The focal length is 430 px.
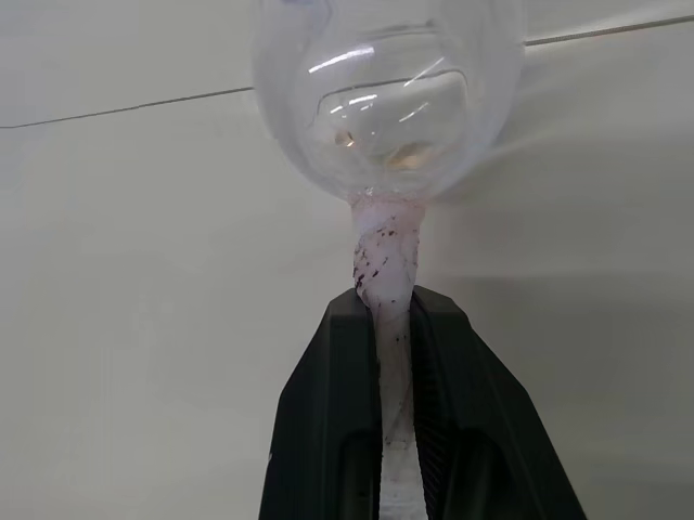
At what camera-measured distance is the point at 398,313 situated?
0.081 metres

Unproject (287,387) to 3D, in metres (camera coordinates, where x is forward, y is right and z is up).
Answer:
(0.067, -0.009, -0.020)

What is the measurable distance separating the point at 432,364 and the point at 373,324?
1.3cm

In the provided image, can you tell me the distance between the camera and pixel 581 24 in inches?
5.67

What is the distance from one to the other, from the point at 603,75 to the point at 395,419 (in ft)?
0.430

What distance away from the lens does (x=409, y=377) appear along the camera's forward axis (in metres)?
0.080

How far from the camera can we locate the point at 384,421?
79mm

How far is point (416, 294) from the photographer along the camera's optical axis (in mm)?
84

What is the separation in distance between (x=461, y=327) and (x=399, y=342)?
0.043 ft

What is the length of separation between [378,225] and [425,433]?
0.040 metres

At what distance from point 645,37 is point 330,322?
0.474 ft

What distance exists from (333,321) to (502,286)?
0.062m

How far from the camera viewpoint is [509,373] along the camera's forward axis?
67 mm

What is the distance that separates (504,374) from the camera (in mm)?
67

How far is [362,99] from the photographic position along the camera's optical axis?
0.140 m

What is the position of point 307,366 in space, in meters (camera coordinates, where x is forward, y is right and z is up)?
(0.068, -0.006, -0.017)

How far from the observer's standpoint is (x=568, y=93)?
0.139 metres

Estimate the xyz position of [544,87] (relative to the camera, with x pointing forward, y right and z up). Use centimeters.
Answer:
(14.1, 6.7, 5.7)
